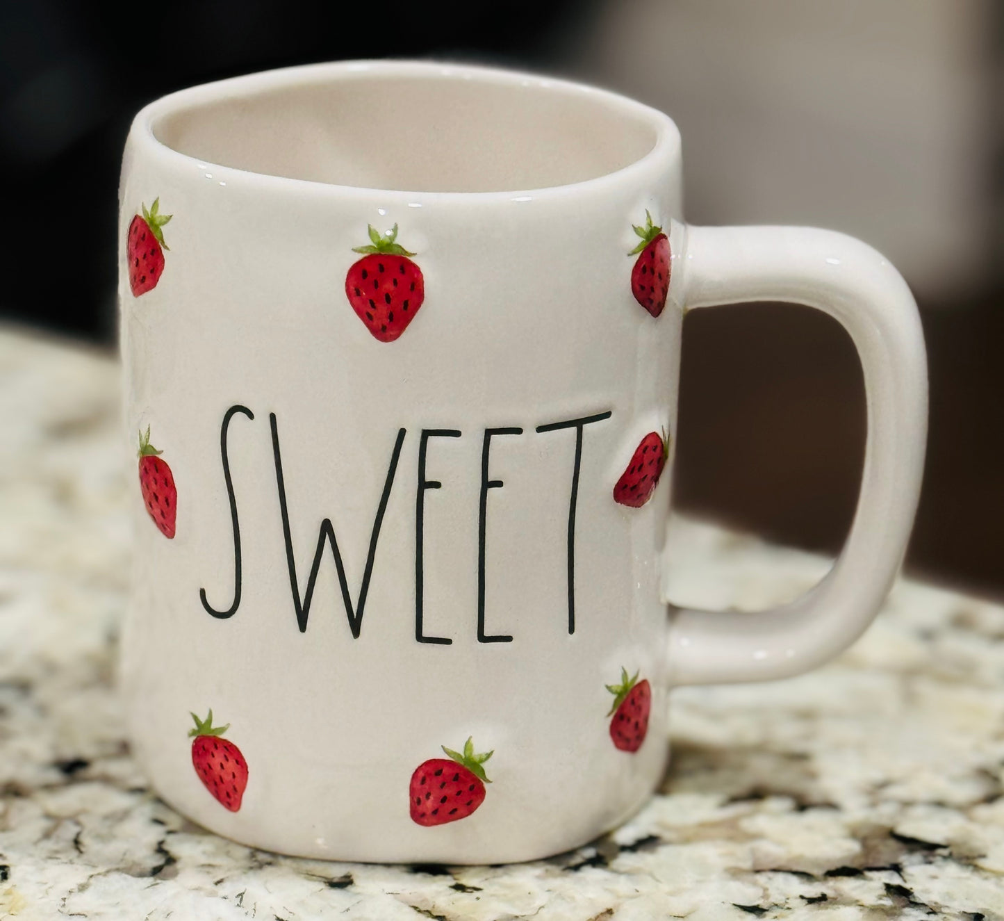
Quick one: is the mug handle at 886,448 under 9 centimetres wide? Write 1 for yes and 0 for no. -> 1
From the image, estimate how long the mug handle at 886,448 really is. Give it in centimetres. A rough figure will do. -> Around 7 centimetres, longest side.
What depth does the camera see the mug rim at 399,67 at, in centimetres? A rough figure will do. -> Somewhere near 39 centimetres.
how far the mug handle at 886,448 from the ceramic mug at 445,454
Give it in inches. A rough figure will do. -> Roughly 3 inches in a straight line.
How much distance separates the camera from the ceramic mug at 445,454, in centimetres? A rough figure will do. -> Around 34 centimetres.
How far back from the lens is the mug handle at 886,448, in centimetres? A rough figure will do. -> 36 centimetres from the camera.
